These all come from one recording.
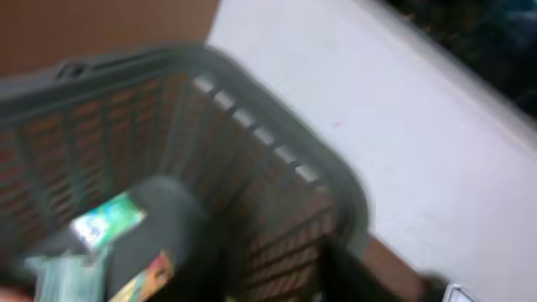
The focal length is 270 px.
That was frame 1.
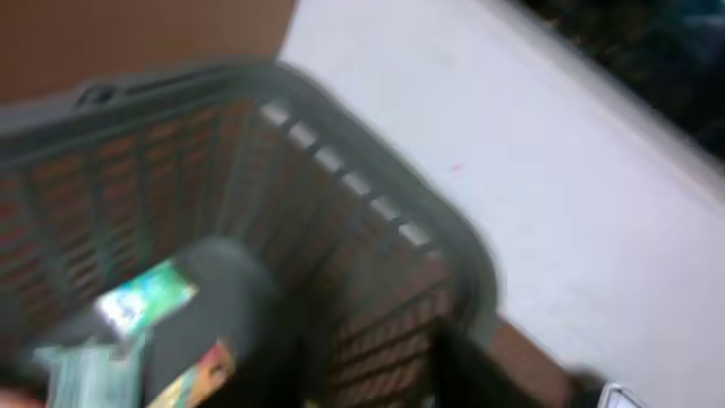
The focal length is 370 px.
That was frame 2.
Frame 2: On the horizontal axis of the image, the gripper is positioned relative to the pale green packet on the right.
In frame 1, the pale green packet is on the left.
